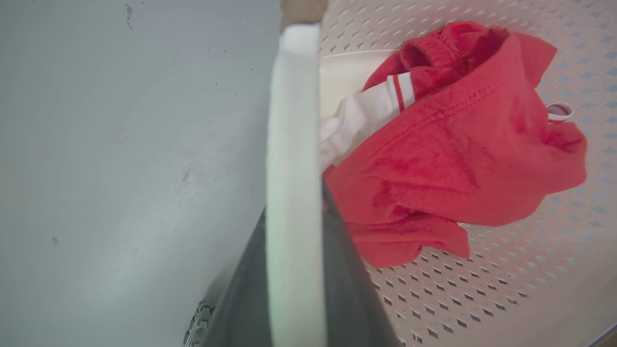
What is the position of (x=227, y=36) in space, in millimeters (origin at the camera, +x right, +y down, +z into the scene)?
(-140, -230, 411)

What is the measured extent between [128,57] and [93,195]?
9.42 inches

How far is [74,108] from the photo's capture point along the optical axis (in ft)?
1.232

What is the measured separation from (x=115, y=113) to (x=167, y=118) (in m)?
0.087

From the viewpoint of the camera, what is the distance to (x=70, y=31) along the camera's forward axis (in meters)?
0.361

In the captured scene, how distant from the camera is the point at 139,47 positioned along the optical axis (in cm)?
38.9

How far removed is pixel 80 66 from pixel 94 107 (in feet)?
0.233

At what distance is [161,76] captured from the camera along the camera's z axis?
40.0cm

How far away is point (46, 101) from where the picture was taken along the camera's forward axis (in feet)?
1.196

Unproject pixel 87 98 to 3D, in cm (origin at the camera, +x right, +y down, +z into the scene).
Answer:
(-36.6, -11.5, 37.8)

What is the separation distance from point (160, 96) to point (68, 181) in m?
0.208

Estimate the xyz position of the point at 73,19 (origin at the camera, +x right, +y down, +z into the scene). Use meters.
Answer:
(-0.382, -0.242, 0.360)

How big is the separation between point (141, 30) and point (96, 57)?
8.6 centimetres

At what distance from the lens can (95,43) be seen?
373 millimetres

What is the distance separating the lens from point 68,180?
37.7 centimetres

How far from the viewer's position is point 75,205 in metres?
0.374

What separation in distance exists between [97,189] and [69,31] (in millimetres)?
264

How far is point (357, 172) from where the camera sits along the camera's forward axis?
0.190 m
